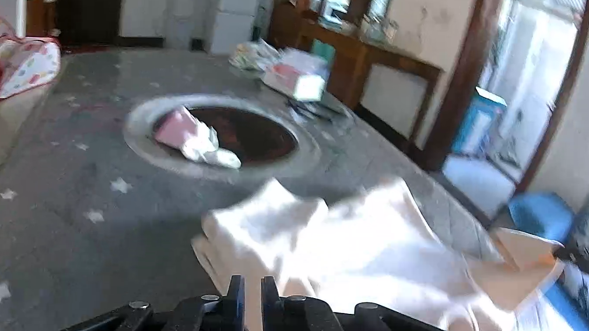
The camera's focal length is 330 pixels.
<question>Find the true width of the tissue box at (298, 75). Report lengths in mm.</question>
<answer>Looks like 131 millimetres.</answer>
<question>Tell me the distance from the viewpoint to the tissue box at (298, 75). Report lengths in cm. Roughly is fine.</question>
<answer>68 centimetres or so.</answer>
